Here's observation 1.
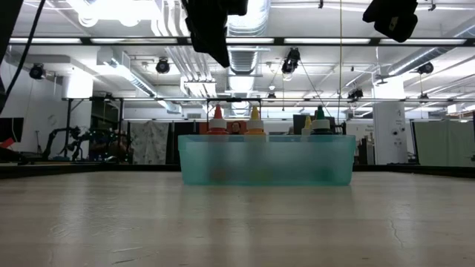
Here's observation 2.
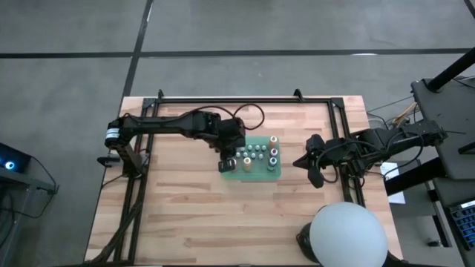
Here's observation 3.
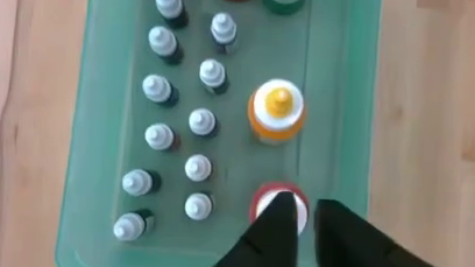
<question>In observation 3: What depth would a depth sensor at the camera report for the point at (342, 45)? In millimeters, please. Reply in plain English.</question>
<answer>From the lens, the point at (342, 45) is about 301 mm away.</answer>
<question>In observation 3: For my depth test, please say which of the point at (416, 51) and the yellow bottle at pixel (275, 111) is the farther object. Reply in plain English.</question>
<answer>Of the point at (416, 51) and the yellow bottle at pixel (275, 111), the more distant from the viewpoint is the point at (416, 51).</answer>
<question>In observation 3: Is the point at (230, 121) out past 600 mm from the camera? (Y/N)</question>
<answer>N.</answer>
